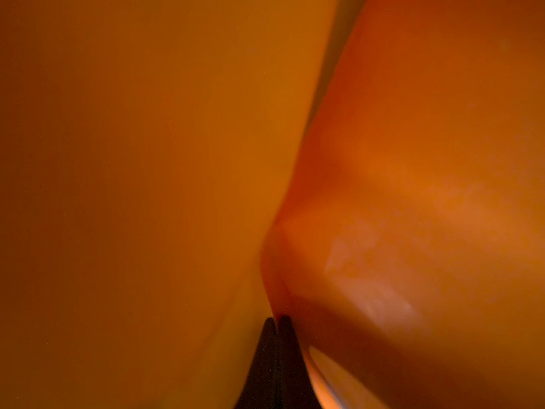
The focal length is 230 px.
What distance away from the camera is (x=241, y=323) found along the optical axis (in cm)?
10.5

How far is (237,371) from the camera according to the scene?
0.067 m

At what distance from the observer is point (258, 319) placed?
4.16 inches

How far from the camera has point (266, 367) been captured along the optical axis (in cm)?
7.2

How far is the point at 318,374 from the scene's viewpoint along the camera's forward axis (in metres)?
0.094

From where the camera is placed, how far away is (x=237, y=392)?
6.3 centimetres

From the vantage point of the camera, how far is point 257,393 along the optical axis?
0.207ft

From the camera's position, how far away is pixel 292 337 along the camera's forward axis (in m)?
0.080

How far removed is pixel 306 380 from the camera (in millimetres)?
63
